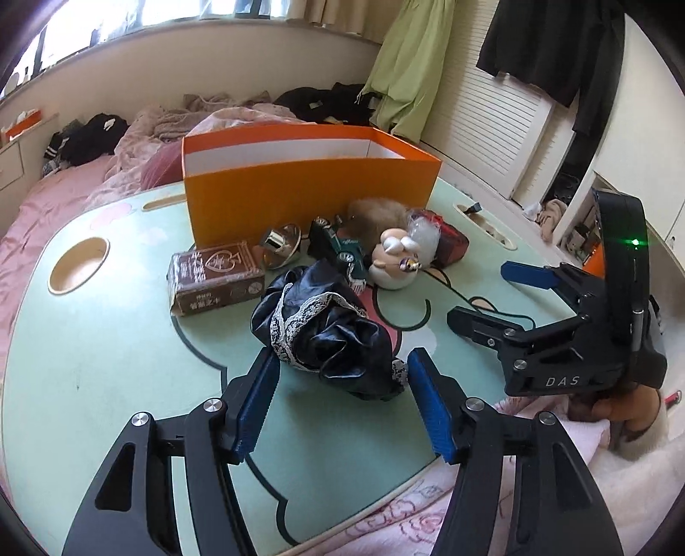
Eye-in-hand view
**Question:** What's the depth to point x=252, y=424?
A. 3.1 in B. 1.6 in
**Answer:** A

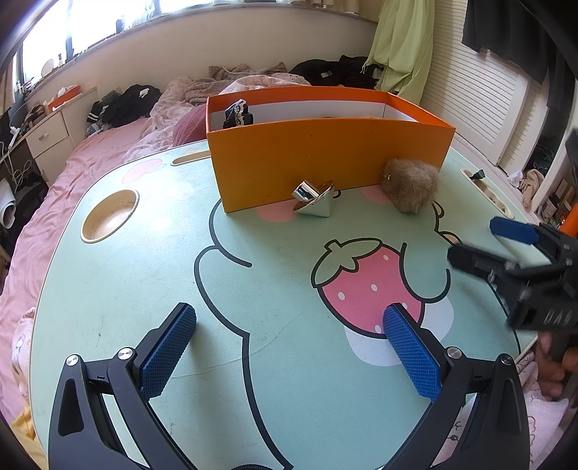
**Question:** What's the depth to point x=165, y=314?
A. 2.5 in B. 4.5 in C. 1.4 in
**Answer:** B

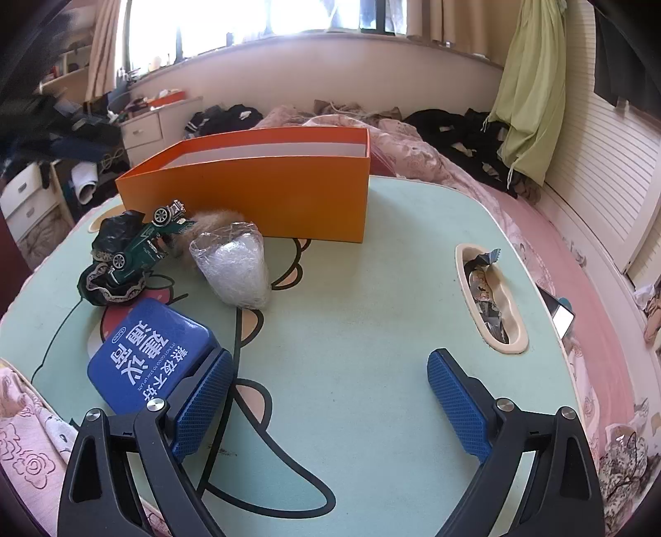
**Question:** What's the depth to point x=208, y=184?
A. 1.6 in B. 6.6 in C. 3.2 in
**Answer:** B

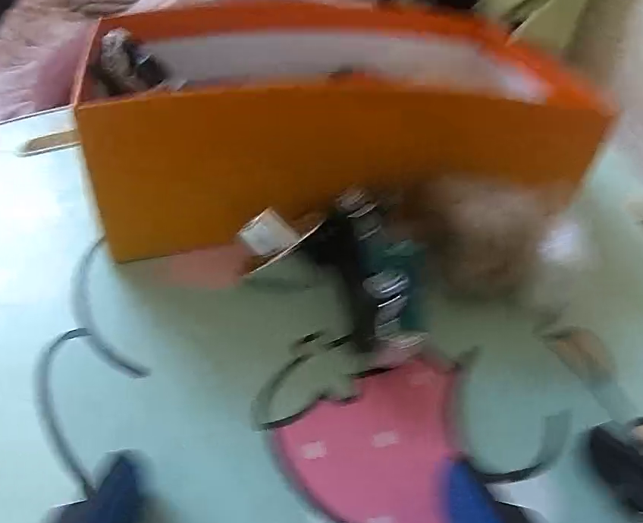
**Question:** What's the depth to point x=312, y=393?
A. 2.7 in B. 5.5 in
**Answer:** B

